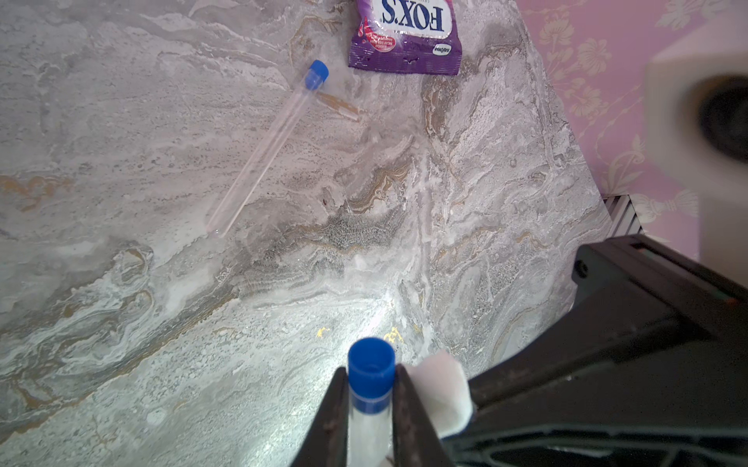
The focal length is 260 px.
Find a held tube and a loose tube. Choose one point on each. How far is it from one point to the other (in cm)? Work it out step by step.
Held tube: pixel (370, 408), depth ~ 8.6 cm
Loose tube: pixel (263, 153), depth ~ 21.4 cm
Offset across the image ~ 14.3 cm
Depth offset = 21.4 - 8.6 = 12.8 cm
Straight-line distance = sqrt(offset across the image**2 + depth offset**2) = sqrt(14.3**2 + 12.8**2) = 19.2 cm
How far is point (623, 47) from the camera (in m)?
0.375
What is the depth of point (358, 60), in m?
0.246
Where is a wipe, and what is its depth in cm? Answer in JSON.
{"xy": [439, 392], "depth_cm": 8.0}
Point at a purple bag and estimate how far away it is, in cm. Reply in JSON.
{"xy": [405, 41], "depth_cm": 25.2}
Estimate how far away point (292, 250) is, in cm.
22.2
